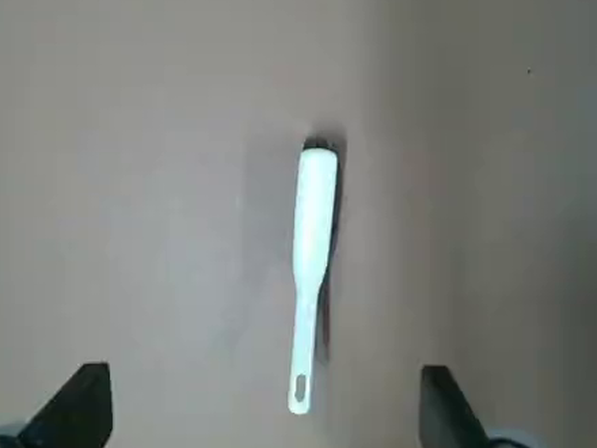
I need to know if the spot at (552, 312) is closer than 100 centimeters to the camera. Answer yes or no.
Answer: Yes
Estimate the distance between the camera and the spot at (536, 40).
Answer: Roughly 55.1 centimeters
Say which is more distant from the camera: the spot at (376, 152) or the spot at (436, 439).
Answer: The spot at (376, 152)
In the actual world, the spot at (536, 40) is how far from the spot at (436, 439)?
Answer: Roughly 54.0 centimeters
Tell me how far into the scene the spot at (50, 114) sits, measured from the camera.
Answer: Roughly 58.3 centimeters
